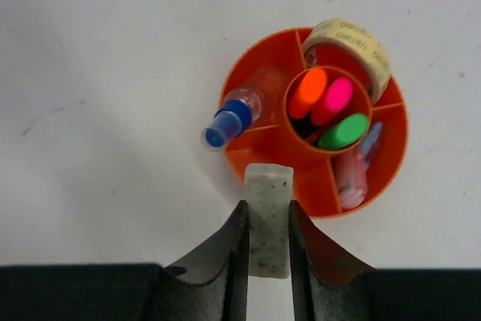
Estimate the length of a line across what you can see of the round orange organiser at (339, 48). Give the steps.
Real span ≈ 14.7 cm
Edges: (292, 28), (334, 217)
Span in the image = √((334 - 292)² + (217 - 28)²) = 194 px
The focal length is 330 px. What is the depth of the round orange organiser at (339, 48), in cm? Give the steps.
Distance = focal length × real span / span in the image = 330 × 14.7 / 194 = 25.0 cm
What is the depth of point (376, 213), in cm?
34.2
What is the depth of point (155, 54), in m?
0.328
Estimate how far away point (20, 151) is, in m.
0.294
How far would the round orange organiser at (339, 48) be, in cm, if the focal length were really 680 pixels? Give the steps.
Distance = focal length × real span / span in the image = 680 × 14.7 / 194 = 51.5 cm
